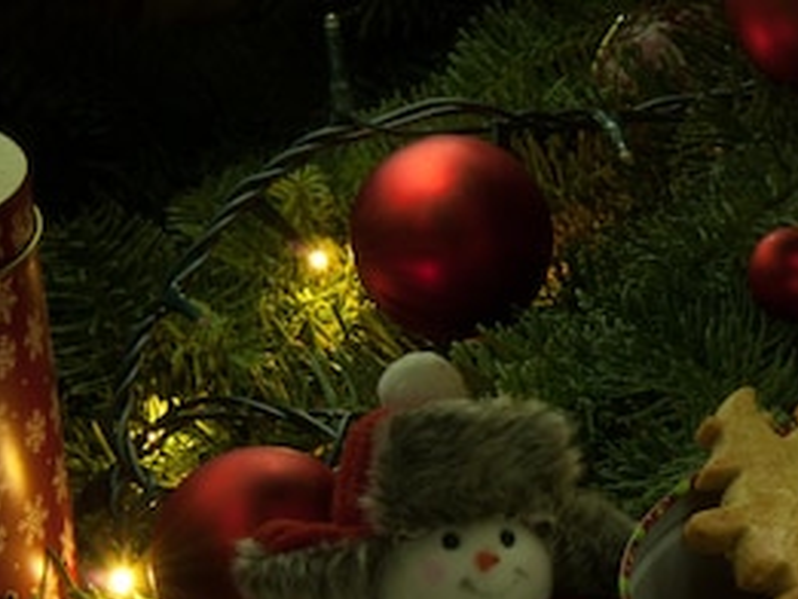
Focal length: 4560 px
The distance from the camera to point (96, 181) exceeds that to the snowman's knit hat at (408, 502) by 0.30 meters.
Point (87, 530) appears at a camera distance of 1.25 meters.
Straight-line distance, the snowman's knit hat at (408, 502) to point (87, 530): 0.20 meters.
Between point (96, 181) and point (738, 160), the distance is 0.25 meters.
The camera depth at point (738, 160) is 1.25 meters.
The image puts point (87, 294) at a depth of 1.30 meters.
